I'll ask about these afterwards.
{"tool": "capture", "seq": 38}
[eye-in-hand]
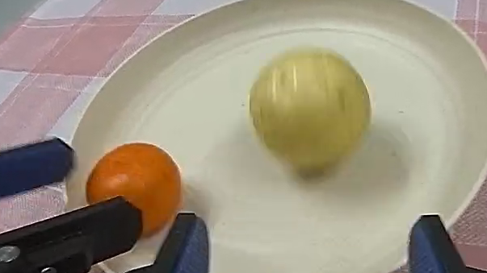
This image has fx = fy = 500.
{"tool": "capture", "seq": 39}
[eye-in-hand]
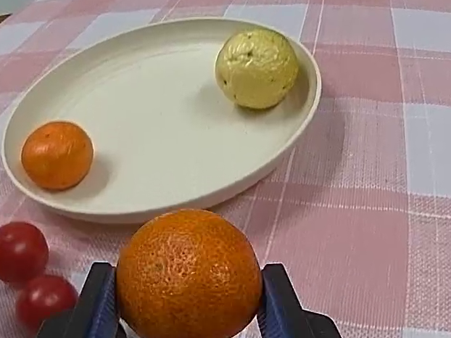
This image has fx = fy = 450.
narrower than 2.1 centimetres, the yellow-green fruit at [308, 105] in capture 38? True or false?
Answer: False.
